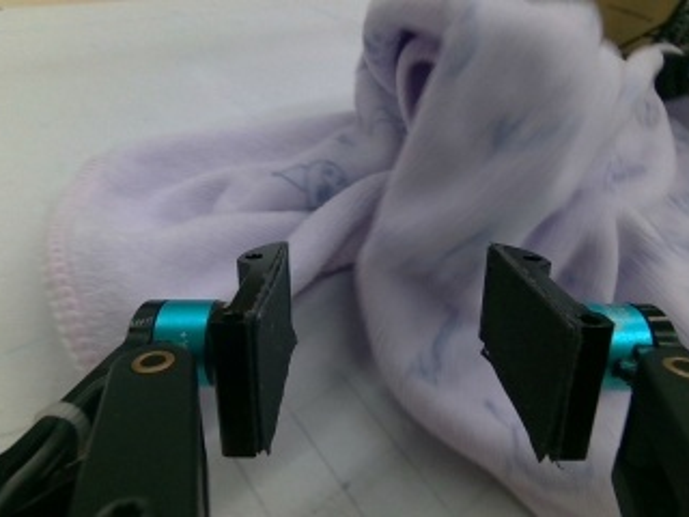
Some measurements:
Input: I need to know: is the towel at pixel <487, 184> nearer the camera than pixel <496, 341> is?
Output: No
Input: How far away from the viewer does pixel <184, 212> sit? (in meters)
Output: 0.158
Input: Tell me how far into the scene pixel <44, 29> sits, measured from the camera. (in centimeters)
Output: 23.7
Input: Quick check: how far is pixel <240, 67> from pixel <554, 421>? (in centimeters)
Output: 24.0
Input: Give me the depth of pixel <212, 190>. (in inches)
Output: 6.5
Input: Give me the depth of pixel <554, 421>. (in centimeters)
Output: 7.1
